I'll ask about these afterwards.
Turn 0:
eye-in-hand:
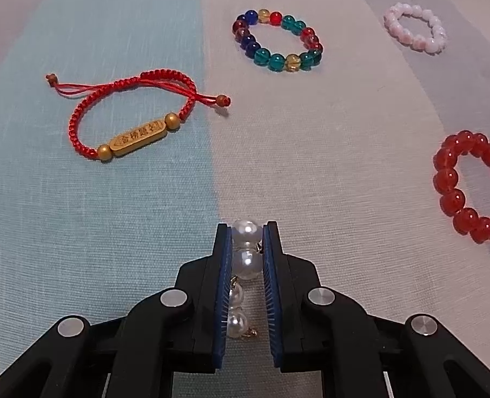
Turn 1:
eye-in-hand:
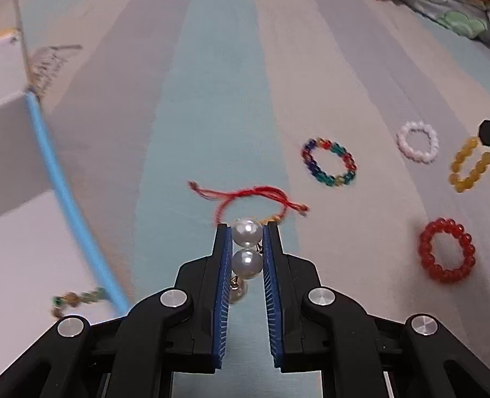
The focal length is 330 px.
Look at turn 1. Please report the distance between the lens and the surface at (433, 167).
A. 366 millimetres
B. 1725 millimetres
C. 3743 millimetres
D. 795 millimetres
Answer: A.
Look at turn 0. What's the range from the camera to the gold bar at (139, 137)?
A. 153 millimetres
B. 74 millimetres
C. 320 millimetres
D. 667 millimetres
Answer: A.
